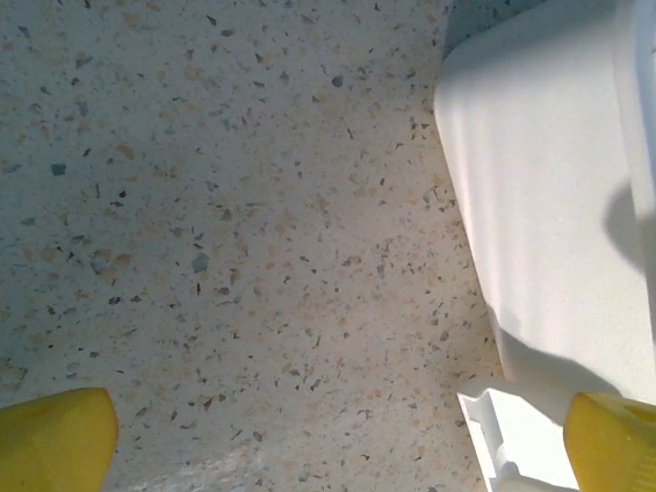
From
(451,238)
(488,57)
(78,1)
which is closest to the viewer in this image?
(78,1)

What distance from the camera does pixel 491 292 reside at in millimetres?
149

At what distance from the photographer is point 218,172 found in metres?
0.117

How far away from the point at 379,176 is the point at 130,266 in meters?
0.073

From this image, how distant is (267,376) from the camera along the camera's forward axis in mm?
130

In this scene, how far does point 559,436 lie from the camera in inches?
5.03

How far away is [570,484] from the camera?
0.427ft

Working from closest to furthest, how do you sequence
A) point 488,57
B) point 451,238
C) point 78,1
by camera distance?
point 78,1 < point 488,57 < point 451,238

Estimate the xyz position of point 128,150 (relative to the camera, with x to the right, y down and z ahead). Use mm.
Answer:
(-48, -23, 108)

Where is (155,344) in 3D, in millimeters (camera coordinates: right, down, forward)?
(-45, 25, 116)

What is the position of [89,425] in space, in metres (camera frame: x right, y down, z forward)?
(-0.046, 0.034, 0.086)

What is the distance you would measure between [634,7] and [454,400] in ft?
0.413

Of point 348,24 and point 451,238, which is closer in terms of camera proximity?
point 348,24

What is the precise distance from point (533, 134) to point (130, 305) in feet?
0.355

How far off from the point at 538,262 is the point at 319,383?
72 mm

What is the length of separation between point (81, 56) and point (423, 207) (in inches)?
3.93

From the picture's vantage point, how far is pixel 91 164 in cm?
10.5

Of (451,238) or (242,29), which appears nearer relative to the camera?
(242,29)

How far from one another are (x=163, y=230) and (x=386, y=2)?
8.9 centimetres

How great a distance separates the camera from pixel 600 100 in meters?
0.092

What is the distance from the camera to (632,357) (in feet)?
0.337

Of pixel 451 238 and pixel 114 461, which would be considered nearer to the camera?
pixel 114 461

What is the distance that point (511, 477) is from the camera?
15.2cm
